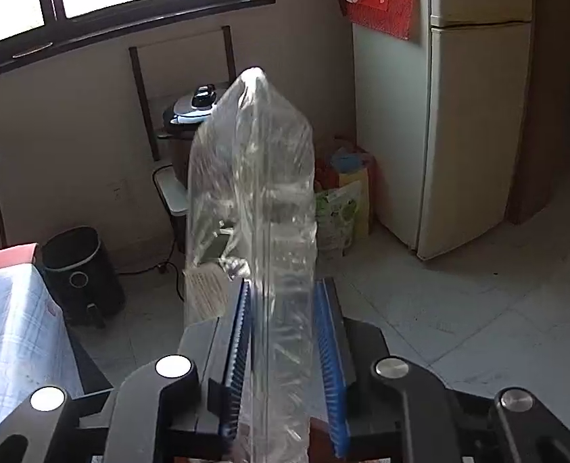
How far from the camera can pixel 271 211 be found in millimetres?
122

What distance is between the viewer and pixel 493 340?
1.212 m

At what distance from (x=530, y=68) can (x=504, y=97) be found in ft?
0.637

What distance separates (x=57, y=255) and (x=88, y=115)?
20.74 inches

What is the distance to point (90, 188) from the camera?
1.446m

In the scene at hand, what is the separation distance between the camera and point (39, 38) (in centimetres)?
116.5

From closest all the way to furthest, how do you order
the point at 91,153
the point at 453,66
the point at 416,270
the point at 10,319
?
the point at 10,319 < the point at 453,66 < the point at 91,153 < the point at 416,270

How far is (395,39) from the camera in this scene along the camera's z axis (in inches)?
47.24

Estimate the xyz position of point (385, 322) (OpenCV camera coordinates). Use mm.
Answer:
(332, 309, 1344)

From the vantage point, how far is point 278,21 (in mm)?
1412

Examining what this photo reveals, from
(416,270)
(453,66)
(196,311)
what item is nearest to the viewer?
(196,311)

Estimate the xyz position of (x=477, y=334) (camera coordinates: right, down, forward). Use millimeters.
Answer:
(628, 355, 1244)

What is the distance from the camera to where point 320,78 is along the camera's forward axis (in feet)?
5.257

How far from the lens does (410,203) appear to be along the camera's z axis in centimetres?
146.7

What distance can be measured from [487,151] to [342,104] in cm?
65.9

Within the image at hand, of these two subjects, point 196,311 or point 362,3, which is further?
point 362,3

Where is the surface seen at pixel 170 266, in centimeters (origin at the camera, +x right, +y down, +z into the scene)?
(-46.1, 14.8, 164.6)

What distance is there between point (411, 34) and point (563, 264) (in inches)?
43.10

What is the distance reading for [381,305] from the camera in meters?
1.411

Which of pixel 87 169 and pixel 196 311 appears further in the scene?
pixel 87 169

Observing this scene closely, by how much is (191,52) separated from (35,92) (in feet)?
1.874

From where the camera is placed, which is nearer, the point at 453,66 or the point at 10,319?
the point at 10,319

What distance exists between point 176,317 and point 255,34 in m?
1.071
